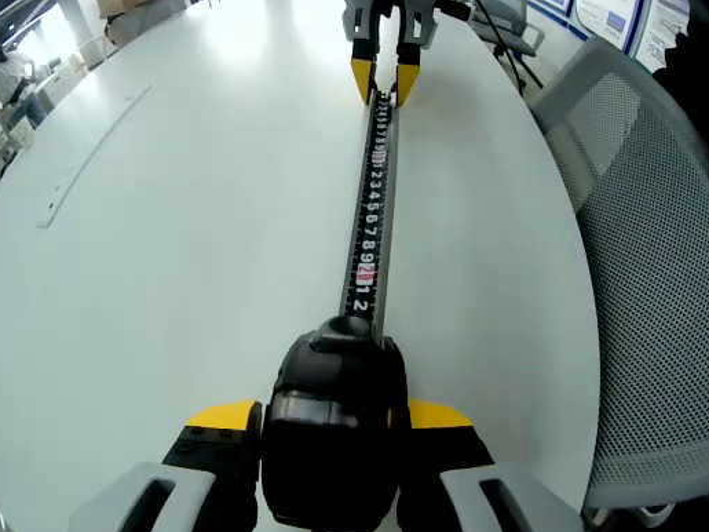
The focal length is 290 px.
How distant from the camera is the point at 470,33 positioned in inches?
17.07

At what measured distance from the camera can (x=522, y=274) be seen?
193 millimetres

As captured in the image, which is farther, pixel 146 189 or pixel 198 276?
pixel 146 189

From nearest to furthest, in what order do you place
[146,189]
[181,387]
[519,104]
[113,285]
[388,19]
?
[181,387] < [113,285] < [146,189] < [519,104] < [388,19]

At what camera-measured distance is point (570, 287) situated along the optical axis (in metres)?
0.189

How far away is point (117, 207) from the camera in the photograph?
0.221 m

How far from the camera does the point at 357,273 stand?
0.184 meters

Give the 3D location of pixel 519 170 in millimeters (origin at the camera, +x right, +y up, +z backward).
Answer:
(163, 93, -241)

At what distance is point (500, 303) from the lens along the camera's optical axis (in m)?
0.183

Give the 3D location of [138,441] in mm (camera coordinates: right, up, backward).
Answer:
(-146, -121, -131)

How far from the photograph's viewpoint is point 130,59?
47.2 cm

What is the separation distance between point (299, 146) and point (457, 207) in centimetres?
14.8

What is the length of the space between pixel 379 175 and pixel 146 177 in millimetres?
237

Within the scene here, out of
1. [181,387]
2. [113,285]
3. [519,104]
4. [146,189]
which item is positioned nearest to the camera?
[181,387]

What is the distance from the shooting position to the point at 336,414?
0.229 feet

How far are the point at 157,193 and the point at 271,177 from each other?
118 mm

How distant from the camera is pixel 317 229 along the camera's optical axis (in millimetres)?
206

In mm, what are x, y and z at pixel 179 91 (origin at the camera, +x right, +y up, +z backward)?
(-257, 264, -321)

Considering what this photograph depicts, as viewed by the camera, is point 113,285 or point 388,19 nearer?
point 113,285

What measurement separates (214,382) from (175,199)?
0.165 m

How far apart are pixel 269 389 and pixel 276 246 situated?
0.097m

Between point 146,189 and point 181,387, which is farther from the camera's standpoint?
point 146,189

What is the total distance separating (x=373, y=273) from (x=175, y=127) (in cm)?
29.9
